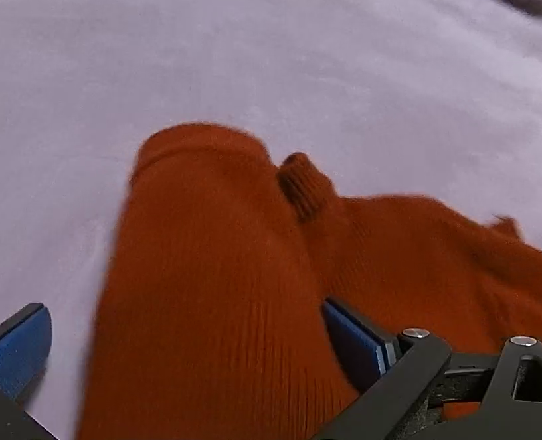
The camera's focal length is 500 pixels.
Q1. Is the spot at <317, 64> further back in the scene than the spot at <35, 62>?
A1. yep

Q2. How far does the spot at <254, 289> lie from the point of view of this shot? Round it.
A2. Roughly 13 centimeters.

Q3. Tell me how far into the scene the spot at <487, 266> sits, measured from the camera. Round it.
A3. Around 20 centimeters.

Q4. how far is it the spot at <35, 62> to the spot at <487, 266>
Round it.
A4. Around 25 centimeters.

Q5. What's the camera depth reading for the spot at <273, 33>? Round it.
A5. I'd estimate 34 centimeters.

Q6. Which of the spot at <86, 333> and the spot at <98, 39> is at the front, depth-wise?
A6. The spot at <86, 333> is in front.

